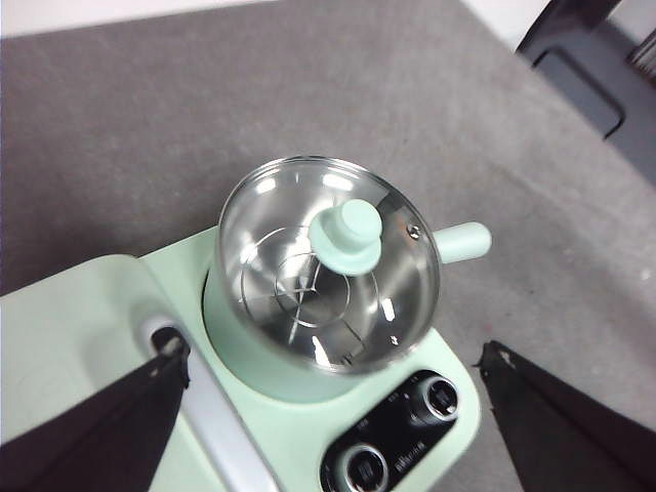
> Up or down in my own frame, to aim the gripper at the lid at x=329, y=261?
Down
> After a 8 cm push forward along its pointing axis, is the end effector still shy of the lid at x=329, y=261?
Yes
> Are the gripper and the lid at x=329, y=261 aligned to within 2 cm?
No
